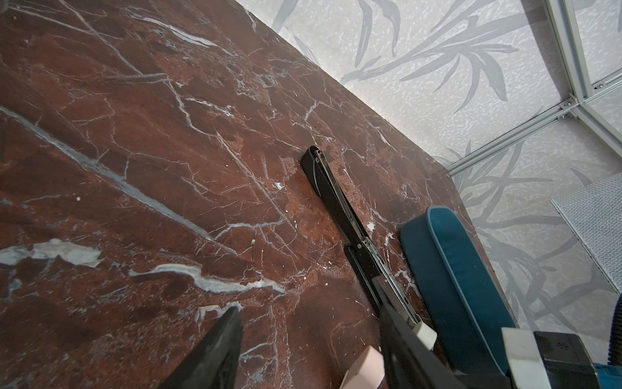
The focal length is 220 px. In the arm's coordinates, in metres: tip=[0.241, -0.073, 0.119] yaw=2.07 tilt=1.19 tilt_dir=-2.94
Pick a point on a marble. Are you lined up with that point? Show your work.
Marble: pixel (165, 111)
Going straight down, the gripper lands at: (219, 340)
Offset right in the picture ≈ -0.100 m
Offset up in the picture ≈ 0.183 m
Picture right, in the arm's axes = (cos(yaw), sin(yaw)) = (cos(2.07), sin(2.07)) = (-0.479, 0.878)
Picture up, in the arm's axes = (-sin(yaw), cos(yaw)) = (-0.878, -0.479)
Move = offset right × picture right + offset up × picture up = -0.100 × (-0.479, 0.878) + 0.183 × (-0.878, -0.479) = (-0.113, -0.175) m
Goal = tip + move = (0.241, -0.073) + (-0.113, -0.175) = (0.128, -0.248) m
Length of the move = √((-0.113)² + (-0.175)²) = 0.208 m
Lined up (within 0.02 m)? 0.208 ≥ 0.02, so no
